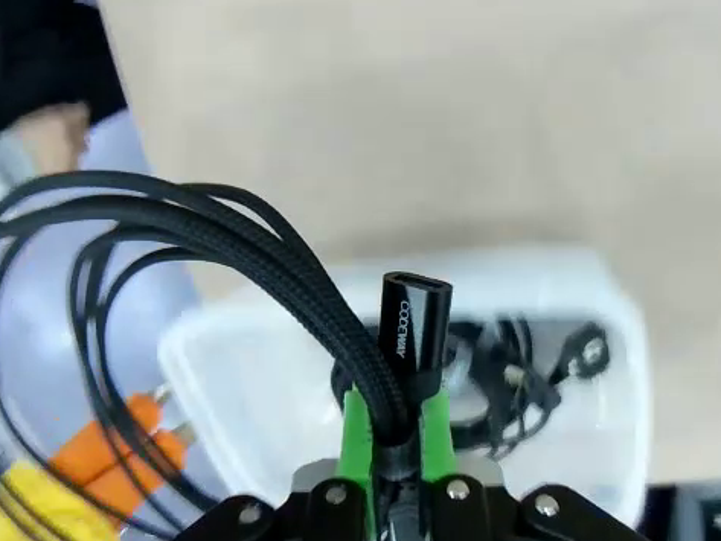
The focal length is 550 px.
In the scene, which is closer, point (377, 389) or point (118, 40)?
point (377, 389)

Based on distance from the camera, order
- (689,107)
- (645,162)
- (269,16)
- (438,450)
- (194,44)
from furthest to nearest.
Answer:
(194,44), (269,16), (645,162), (689,107), (438,450)

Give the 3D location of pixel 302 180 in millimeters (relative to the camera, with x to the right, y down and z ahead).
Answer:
(-44, -68, 413)

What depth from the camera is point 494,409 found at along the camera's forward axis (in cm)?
35.8

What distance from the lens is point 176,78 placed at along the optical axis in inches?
16.02

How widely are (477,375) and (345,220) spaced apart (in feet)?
0.505

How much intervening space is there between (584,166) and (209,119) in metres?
0.282

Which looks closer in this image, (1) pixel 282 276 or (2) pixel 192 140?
(1) pixel 282 276

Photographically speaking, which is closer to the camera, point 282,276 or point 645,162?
point 282,276

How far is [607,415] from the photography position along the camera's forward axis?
1.368 feet

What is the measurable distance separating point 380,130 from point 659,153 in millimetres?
189

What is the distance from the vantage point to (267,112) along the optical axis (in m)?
0.396

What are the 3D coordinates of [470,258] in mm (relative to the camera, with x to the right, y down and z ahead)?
(80, -9, 397)

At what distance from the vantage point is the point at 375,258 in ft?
1.389

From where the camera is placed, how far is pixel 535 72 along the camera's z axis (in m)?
0.320

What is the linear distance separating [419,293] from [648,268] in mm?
285

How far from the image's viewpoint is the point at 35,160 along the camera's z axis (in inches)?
20.27

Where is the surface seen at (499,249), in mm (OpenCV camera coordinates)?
(99, -16, 386)

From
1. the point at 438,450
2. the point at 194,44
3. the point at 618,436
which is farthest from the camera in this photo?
the point at 618,436

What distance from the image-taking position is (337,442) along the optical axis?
1.694 feet

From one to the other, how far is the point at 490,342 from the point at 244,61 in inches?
10.50

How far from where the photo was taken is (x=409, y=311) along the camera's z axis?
5.43 inches

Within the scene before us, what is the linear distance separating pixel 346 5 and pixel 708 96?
9.52 inches
